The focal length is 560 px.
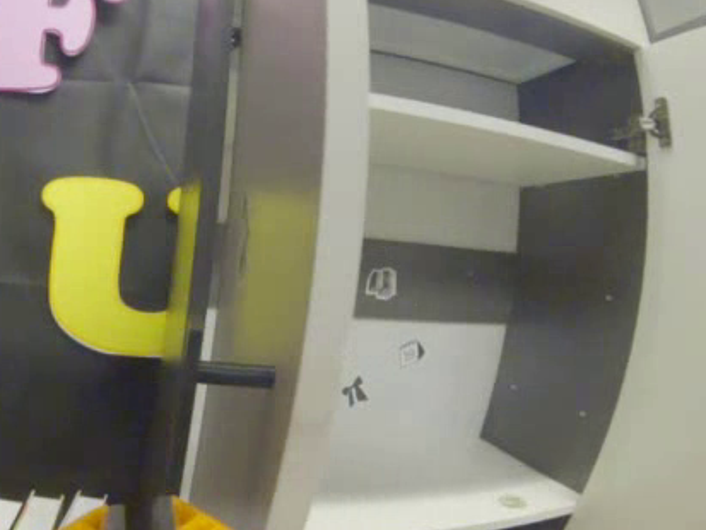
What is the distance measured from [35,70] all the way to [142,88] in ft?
0.70

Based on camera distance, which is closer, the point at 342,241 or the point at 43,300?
the point at 342,241

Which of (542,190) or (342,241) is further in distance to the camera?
(542,190)

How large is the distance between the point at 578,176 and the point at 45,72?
933 millimetres

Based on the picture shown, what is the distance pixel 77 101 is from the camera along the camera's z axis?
2.853ft

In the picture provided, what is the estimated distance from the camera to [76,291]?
87.4 centimetres

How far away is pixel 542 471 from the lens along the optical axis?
763 millimetres

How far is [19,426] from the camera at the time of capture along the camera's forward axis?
821mm

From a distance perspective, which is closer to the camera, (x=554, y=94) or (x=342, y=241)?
(x=342, y=241)

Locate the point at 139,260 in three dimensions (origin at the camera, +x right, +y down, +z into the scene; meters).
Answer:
(-0.385, -0.007, 0.937)

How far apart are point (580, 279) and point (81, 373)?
2.785 ft

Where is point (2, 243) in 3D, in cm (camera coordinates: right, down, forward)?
(-59.8, -3.9, 80.1)

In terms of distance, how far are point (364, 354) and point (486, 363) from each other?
24.0cm

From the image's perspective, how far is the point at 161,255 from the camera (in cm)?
95.5

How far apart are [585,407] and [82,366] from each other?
0.83 m

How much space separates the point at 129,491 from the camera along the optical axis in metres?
0.92

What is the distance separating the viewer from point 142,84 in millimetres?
936

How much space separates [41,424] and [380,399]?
1.981 ft

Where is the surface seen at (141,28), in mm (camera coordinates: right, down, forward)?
(-384, -538, 930)

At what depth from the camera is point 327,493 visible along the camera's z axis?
2.190 ft

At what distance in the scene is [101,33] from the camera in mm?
889
